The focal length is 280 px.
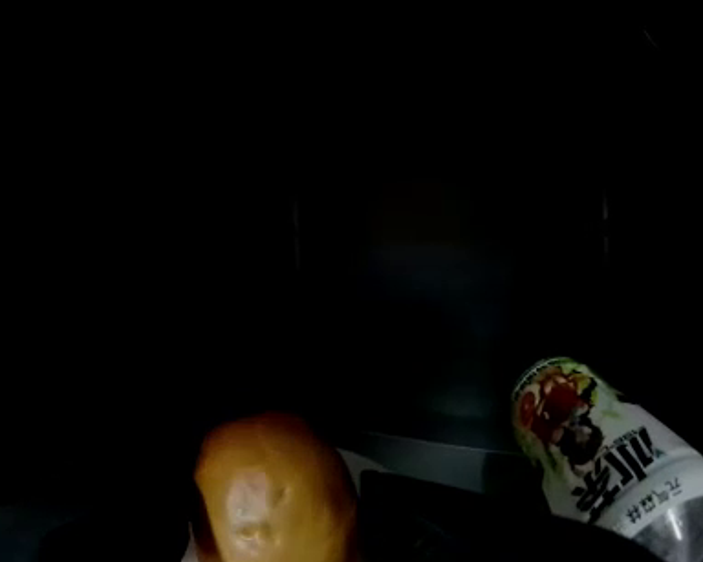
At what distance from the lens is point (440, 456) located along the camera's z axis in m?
0.237

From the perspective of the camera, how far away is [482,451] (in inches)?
9.28

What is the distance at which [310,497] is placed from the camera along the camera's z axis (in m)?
0.077

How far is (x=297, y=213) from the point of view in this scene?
28.2 cm

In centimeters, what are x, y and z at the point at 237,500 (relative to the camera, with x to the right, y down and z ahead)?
(-3.4, 7.3, 6.9)

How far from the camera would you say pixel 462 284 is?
25.0 cm

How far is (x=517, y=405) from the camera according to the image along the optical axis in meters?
0.208

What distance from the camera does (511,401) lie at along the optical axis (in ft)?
0.717

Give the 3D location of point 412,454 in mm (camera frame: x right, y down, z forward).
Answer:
(67, 162, 242)

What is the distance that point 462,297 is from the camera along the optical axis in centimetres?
25.0

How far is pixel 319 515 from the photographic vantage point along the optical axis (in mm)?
74

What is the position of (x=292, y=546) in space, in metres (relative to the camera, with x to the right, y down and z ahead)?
(-0.014, 0.085, 0.064)

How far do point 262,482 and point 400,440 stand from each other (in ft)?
0.699
